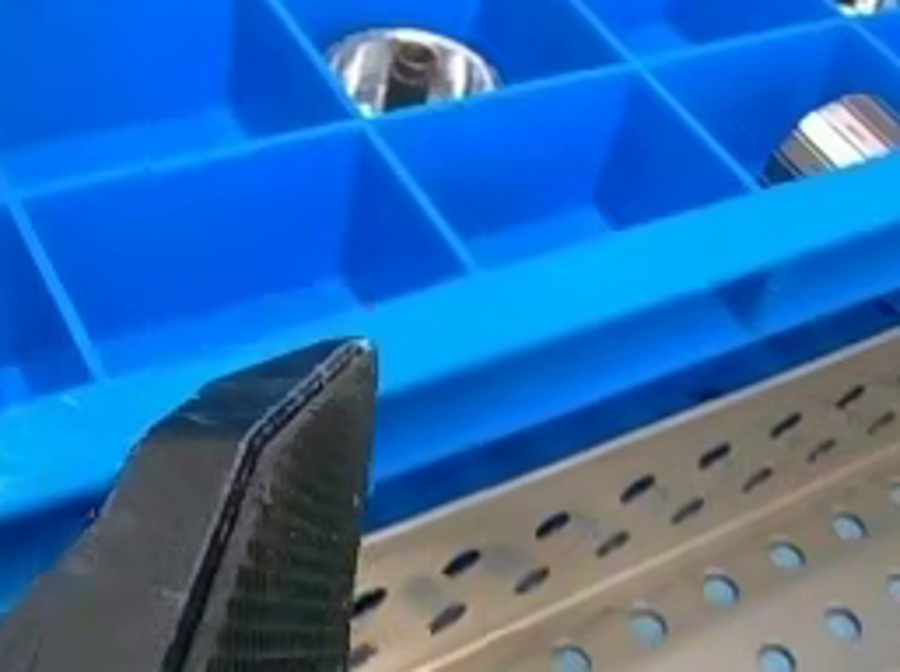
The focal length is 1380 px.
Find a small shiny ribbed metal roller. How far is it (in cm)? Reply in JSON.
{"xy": [828, 124], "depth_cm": 26.6}
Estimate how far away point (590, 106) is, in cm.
25.5
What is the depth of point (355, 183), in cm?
23.1
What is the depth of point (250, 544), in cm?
7.4
